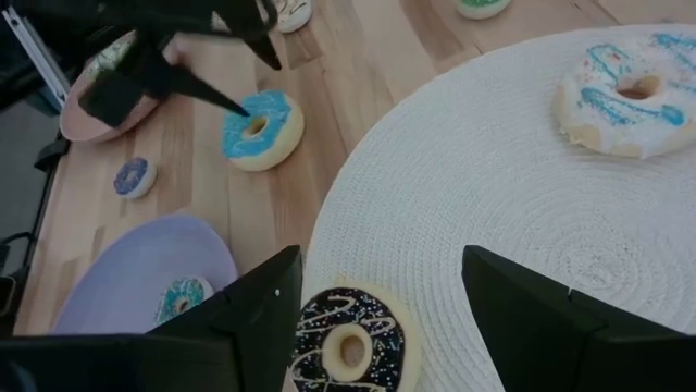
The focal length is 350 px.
- Do you think the spot at [514, 74] or the spot at [439, 279] is closer to the camera?
- the spot at [439, 279]
- camera to the white-and-blue iced donut @ [629, 93] distance pls
(in cm)
- 22.1 centimeters
- Which of the spot at [235, 299] and the spot at [579, 174] is at the front, depth-wise?
- the spot at [235, 299]
